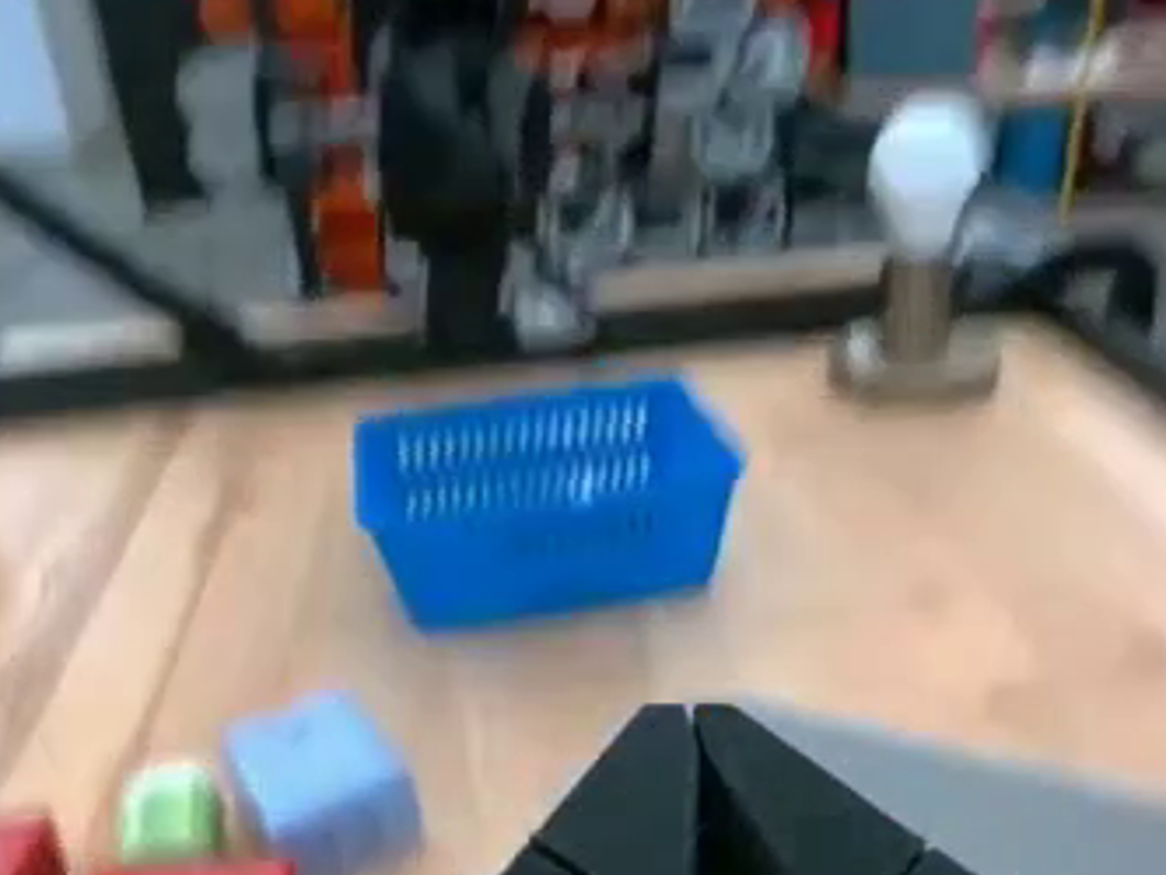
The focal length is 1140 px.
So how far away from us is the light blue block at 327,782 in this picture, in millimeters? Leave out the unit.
338
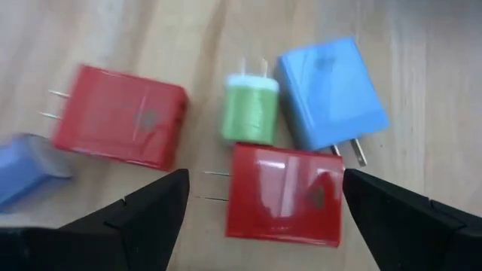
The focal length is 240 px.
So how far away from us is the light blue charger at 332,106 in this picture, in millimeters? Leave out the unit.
121
